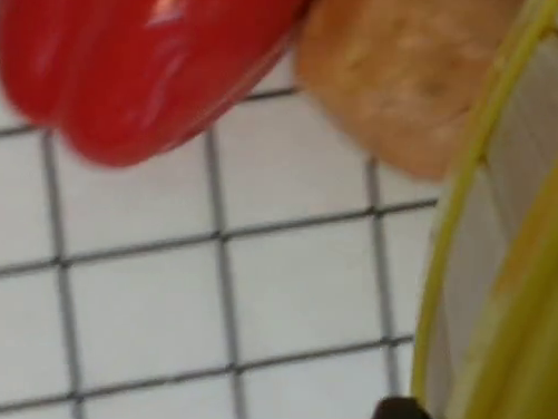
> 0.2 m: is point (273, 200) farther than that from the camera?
Yes
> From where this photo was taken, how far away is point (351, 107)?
0.26 m
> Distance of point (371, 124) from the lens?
0.26 m
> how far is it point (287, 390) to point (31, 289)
0.08 m
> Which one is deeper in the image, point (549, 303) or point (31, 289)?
Point (31, 289)
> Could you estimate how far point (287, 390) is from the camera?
0.30 m
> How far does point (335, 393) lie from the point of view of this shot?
0.30 m
